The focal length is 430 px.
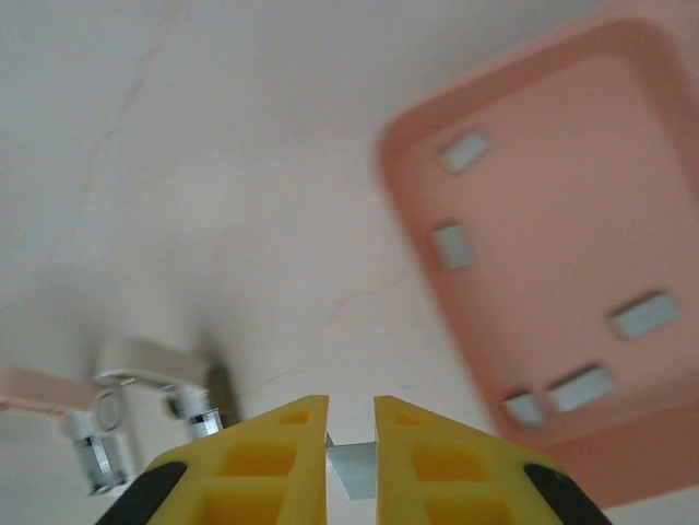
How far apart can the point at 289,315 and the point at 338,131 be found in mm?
100

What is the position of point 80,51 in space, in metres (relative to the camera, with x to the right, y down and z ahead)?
(-0.152, -0.120, 0.242)

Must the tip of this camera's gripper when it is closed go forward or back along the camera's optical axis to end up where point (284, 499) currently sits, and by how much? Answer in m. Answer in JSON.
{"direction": "back", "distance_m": 0.038}

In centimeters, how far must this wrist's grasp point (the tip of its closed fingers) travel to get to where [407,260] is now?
13.3

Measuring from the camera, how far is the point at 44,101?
0.249 meters

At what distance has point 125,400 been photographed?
0.255 metres

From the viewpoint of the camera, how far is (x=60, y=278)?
0.844 feet

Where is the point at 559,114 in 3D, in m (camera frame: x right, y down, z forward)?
(0.099, -0.069, 0.199)

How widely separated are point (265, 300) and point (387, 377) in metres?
0.077

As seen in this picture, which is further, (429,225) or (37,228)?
(37,228)

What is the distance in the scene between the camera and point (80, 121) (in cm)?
24.6

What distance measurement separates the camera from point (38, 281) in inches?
10.25

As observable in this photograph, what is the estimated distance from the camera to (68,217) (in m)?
0.253

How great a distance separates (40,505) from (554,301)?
13.19 inches

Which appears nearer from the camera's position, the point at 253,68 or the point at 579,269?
the point at 579,269

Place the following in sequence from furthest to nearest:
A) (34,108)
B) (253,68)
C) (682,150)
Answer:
(34,108) > (253,68) > (682,150)

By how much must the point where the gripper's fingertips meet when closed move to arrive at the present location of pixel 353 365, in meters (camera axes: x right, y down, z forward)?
(0.002, 0.021, 0.135)

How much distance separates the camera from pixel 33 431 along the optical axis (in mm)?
271

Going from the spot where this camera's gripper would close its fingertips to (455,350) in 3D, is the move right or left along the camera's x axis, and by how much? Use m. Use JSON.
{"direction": "right", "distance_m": 0.054}

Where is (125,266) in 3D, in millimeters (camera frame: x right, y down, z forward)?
(-130, 2, 249)

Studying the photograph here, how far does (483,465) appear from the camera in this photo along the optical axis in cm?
6.6

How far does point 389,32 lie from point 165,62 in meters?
0.123

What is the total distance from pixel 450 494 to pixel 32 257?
11.46 inches

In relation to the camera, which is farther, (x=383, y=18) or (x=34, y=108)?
(x=34, y=108)

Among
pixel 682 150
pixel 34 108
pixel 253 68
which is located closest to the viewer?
pixel 682 150

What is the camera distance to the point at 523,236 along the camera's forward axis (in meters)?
0.207

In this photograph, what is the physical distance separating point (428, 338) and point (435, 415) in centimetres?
14.2
